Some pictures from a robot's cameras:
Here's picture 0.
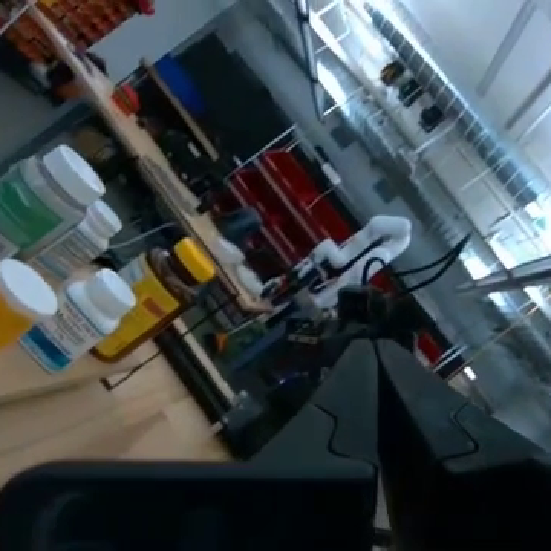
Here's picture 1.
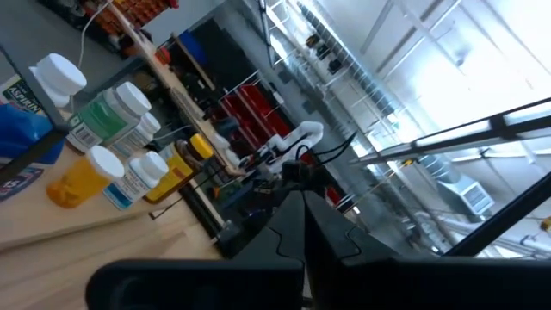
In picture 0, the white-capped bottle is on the left.
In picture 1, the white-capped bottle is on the left.
